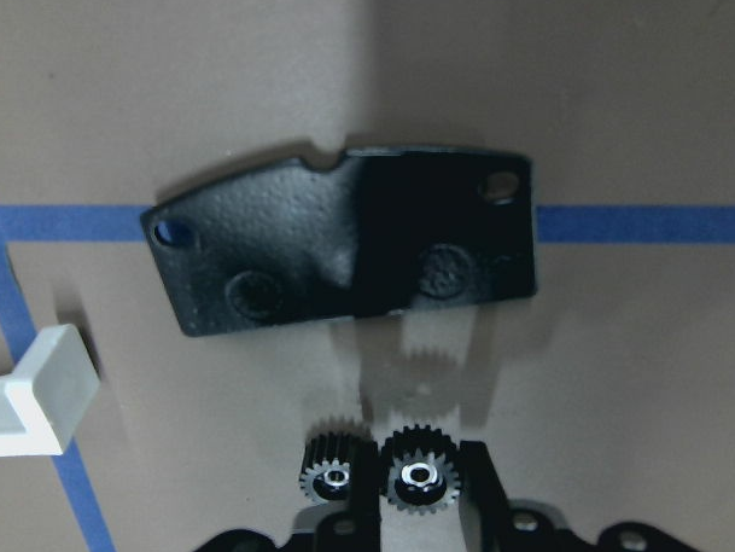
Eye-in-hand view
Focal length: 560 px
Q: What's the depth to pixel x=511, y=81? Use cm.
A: 12.0 cm
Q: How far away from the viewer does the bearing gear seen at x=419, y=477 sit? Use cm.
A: 14.4 cm
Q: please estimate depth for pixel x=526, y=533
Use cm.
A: 11.0 cm
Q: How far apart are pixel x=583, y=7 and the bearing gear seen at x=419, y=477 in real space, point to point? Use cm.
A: 11.5 cm
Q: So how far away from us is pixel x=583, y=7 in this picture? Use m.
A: 0.112 m
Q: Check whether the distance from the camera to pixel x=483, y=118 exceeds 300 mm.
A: nope
